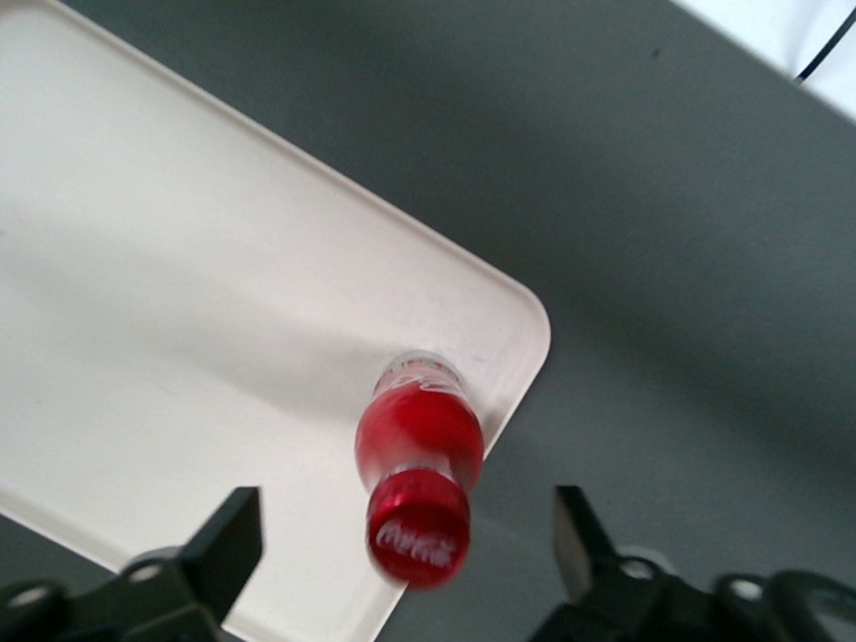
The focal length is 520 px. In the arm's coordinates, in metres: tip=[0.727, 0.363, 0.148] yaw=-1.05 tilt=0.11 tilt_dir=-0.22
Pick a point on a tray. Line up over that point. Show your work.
Tray: pixel (209, 294)
Going straight down, the gripper lands at: (402, 498)
Gap right in the image ≈ -0.112 m
Gap up in the image ≈ 0.064 m
Image right, in the arm's axes = (cos(yaw), sin(yaw)) = (cos(-1.05), sin(-1.05)) = (0.498, -0.867)
Image up, in the arm's axes = (-sin(yaw), cos(yaw)) = (0.867, 0.498)
Move = gap right * image right + gap up * image up = -0.112 * (0.498, -0.867) + 0.064 * (0.867, 0.498) = (0.000, 0.129) m
Target = tip + move = (0.727, 0.363) + (0.000, 0.129) = (0.727, 0.492) m
Distance to move = sqrt(0.000^2 + 0.129^2) = 0.129 m
Lined up before the move (within 0.02 m)? 0.129 >= 0.02, so no
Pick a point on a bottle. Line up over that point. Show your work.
Bottle: pixel (420, 444)
Going straight down, the gripper lands at: (402, 498)
Gap right in the image ≈ 0.007 m
Gap up in the image ≈ 0.008 m
Image right, in the arm's axes = (cos(yaw), sin(yaw)) = (cos(-1.05), sin(-1.05)) = (0.498, -0.867)
Image up, in the arm's axes = (-sin(yaw), cos(yaw)) = (0.867, 0.498)
Move = gap right * image right + gap up * image up = 0.007 * (0.498, -0.867) + 0.008 * (0.867, 0.498) = (0.010, -0.002) m
Target = tip + move = (0.727, 0.363) + (0.010, -0.002) = (0.737, 0.361) m
Distance to move = sqrt(0.010^2 + (-0.002)^2) = 0.010 m
Lined up before the move (within 0.02 m)? 0.010 < 0.02, so yes
